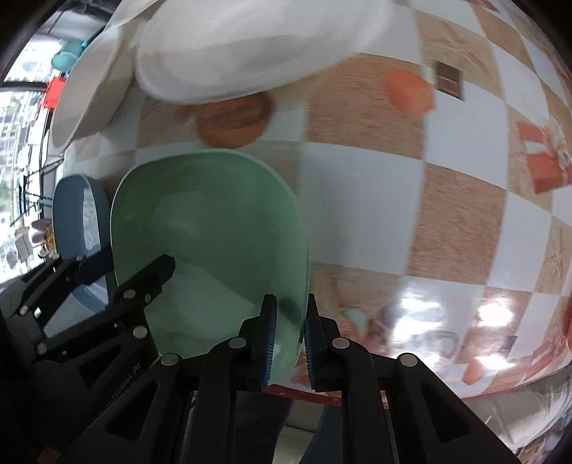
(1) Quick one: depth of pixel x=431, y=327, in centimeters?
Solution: Estimated at 12.5 centimeters.
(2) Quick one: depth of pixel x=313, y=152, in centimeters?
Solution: Estimated at 11.9 centimeters.
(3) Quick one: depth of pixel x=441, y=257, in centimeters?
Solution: Estimated at 11.4 centimeters.
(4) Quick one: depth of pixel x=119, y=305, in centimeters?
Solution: Estimated at 9.0 centimeters.
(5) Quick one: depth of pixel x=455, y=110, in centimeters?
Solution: Estimated at 8.9 centimeters.
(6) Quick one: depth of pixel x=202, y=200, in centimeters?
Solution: Estimated at 12.5 centimeters.
